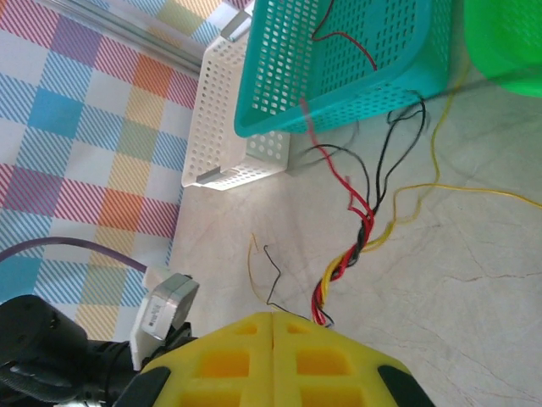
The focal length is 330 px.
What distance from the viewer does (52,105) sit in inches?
27.70

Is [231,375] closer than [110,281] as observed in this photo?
Yes

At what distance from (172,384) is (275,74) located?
0.452 meters

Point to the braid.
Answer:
(360, 242)

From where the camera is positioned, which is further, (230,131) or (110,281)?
(110,281)

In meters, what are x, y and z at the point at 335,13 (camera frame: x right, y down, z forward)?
(0.101, -0.279, 0.483)

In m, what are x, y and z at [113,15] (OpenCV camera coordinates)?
(-0.354, -0.434, 0.758)

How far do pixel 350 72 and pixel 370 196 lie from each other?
173mm

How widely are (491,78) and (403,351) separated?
0.232 meters

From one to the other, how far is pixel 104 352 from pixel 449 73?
0.416 meters

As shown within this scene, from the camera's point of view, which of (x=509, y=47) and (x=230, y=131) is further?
(x=230, y=131)

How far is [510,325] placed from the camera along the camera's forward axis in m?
0.242

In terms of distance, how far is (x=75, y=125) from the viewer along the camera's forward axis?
0.730 metres

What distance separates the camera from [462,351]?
262 mm

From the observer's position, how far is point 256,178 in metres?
0.542

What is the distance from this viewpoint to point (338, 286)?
0.373 meters

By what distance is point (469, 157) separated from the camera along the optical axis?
0.291m

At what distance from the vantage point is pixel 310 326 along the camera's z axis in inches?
3.16
